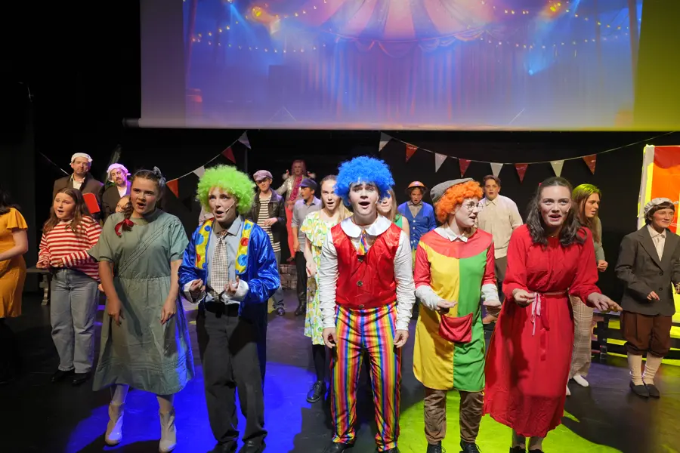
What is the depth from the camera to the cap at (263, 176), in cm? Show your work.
Opposite edges: (253, 177), (272, 175)
Physical span across the view ≈ 21.8 cm
Span in the image = sqrt((272 - 253)^2 + (177 - 175)^2) = 19 px
Focal length ≈ 450 px
Depth = focal length * physical span / span in the image = 450 * 21.8 / 19 = 516.3 cm
